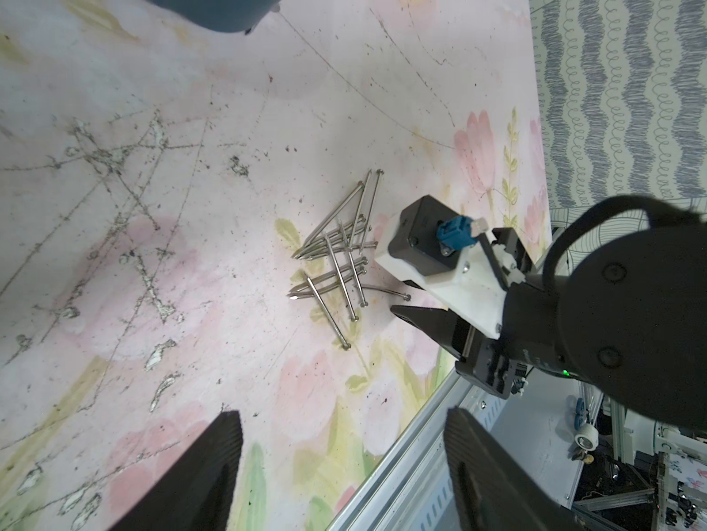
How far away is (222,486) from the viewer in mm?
84

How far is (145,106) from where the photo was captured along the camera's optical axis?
5.89 inches

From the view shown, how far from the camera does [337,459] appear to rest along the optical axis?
25.0 cm

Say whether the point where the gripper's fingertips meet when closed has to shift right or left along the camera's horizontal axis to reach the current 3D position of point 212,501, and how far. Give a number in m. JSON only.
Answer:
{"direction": "left", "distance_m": 0.034}

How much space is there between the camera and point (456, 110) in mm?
353

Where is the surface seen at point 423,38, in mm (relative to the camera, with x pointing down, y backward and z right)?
(-219, -305, 72)

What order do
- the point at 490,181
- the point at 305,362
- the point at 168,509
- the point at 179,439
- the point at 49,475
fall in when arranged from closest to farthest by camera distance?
the point at 168,509, the point at 49,475, the point at 179,439, the point at 305,362, the point at 490,181

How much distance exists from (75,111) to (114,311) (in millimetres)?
90

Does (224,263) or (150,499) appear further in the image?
(224,263)

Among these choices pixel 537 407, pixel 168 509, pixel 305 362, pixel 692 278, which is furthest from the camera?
pixel 537 407

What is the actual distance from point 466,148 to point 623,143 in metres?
0.382

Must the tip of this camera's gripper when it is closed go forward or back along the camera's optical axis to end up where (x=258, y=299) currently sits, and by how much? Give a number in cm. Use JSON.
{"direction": "forward", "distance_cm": 10.0}

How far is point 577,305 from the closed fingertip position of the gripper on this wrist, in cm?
9.5

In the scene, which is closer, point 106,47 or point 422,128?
point 106,47

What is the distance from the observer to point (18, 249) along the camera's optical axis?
122mm

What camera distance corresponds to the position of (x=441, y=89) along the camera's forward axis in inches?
12.94

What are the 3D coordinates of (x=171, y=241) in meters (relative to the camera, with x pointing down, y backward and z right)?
(-0.013, -0.161, -0.101)

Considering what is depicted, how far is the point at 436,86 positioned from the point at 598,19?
0.410 meters

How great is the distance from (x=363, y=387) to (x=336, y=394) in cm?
3.1

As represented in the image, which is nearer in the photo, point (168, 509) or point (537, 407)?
point (168, 509)

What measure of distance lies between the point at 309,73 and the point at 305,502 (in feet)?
0.990

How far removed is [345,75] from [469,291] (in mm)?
185

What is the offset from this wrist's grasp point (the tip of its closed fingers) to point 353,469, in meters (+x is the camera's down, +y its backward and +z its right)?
(0.117, -0.165, 0.003)

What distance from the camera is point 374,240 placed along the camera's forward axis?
267 millimetres

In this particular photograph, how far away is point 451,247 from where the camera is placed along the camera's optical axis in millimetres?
171

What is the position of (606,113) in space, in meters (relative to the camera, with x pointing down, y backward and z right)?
(-0.252, -0.538, 0.447)

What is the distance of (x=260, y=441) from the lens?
202 mm
